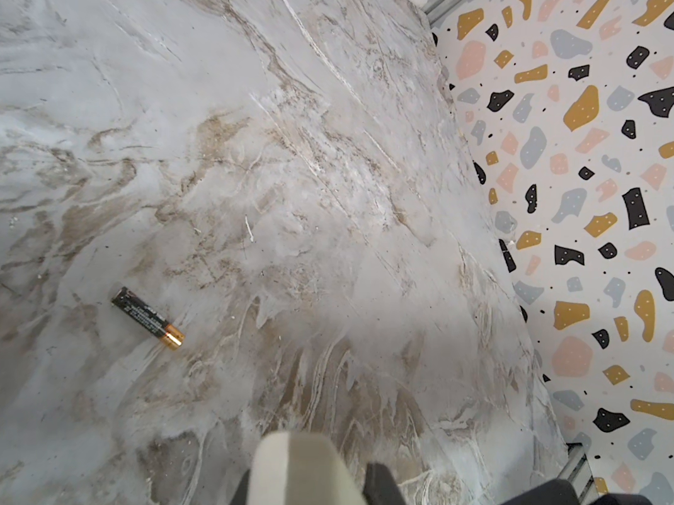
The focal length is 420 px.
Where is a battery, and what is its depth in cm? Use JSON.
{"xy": [128, 302], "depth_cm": 22.6}
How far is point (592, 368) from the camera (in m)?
0.638
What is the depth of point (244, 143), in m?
0.334
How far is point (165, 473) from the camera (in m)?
0.222
